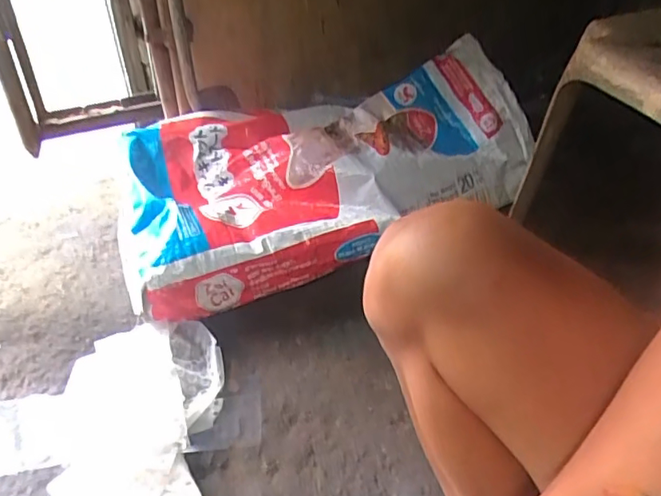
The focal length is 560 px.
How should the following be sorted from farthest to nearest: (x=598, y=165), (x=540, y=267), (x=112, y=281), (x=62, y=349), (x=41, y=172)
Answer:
(x=41, y=172), (x=598, y=165), (x=112, y=281), (x=62, y=349), (x=540, y=267)

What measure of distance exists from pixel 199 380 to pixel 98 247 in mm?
427

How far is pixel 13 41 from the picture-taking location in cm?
110.5

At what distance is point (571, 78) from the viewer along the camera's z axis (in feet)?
2.638

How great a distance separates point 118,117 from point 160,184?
0.316 meters

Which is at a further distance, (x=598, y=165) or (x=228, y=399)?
(x=598, y=165)

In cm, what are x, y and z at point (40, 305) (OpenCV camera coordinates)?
(-51.5, 10.2, 97.6)

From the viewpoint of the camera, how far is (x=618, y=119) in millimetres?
1146

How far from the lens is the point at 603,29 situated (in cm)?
78.0

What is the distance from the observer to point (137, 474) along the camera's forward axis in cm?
71.7

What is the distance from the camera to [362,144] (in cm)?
100.1

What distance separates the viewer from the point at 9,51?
1125mm

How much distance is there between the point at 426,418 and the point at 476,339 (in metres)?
0.094

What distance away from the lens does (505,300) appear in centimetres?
34.9

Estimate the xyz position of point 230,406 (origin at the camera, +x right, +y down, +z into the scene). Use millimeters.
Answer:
(-144, 229, 794)

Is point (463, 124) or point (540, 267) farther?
point (463, 124)

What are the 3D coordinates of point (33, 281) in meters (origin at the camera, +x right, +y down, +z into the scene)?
(-0.545, 0.062, 1.010)

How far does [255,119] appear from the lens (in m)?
1.096

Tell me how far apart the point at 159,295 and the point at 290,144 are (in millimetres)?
345

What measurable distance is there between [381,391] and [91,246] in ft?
2.163

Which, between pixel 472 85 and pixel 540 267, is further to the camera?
pixel 472 85

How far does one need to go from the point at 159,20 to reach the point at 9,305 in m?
0.620

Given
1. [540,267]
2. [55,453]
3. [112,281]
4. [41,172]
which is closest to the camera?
[540,267]
